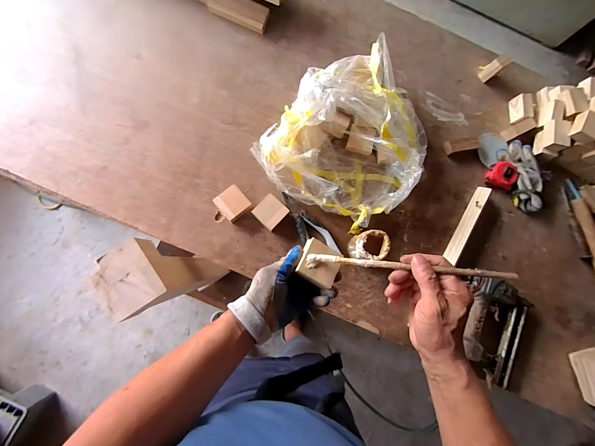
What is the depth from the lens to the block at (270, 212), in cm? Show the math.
Opposite edges: (260, 222), (281, 201)
True size across the view ≈ 6.6 cm
Size in the image = sqrt((281 - 260)^2 + (222 - 201)^2) = 30 px
Focal length ≈ 270 px
Depth = focal length * true size / size in the image = 270 * 6.6 / 30 = 59.4 cm
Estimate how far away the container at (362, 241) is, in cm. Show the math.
Opposite edges: (347, 244), (390, 244)
True size across the view ≈ 9.4 cm
Size in the image = 390 - 347 = 43 px
Depth = focal length * true size / size in the image = 270 * 9.4 / 43 = 59.0 cm
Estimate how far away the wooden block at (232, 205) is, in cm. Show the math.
Opposite edges: (220, 213), (244, 193)
True size across the view ≈ 6.8 cm
Size in the image = sqrt((244 - 220)^2 + (213 - 193)^2) = 31 px
Depth = focal length * true size / size in the image = 270 * 6.8 / 31 = 59.2 cm
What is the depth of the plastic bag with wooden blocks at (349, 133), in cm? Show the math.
Opposite edges: (268, 178), (405, 91)
True size across the view ≈ 36.4 cm
Size in the image = sqrt((405 - 268)^2 + (178 - 91)^2) = 162 px
Depth = focal length * true size / size in the image = 270 * 36.4 / 162 = 60.7 cm
